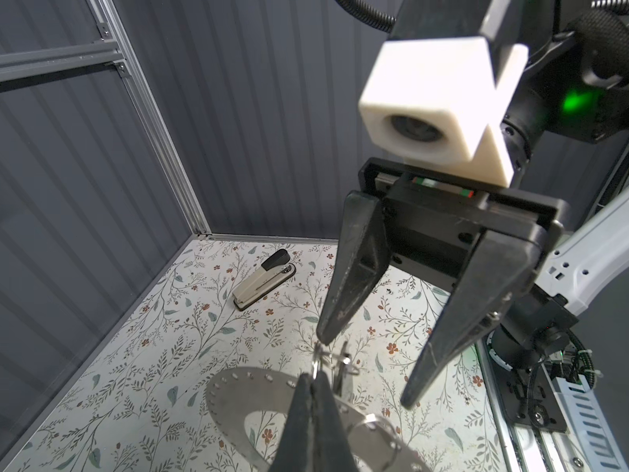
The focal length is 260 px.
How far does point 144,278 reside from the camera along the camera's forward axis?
0.676 metres

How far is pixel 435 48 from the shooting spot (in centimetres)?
7.4

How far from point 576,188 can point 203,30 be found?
838 mm

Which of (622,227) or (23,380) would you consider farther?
(23,380)

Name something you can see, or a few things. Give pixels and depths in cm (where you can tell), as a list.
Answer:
- blue stapler (264, 277): 58.2 cm
- keyring (235, 388)

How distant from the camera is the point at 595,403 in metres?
0.373

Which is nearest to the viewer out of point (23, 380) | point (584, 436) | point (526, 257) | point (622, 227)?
point (526, 257)

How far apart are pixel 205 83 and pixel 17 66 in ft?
0.964

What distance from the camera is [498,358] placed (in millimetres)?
417

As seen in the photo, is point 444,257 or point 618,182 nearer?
point 444,257

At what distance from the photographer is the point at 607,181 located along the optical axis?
21.52 inches

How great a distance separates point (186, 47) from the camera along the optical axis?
554 mm

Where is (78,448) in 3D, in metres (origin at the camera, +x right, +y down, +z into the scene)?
(-0.366, 0.307, 0.403)

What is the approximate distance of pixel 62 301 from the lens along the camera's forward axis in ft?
1.627

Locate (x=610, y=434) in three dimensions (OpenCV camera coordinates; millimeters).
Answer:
(384, 240, 347)

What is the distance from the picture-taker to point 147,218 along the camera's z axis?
0.674 meters

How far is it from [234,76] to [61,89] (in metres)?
0.314

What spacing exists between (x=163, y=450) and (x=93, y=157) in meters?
0.526
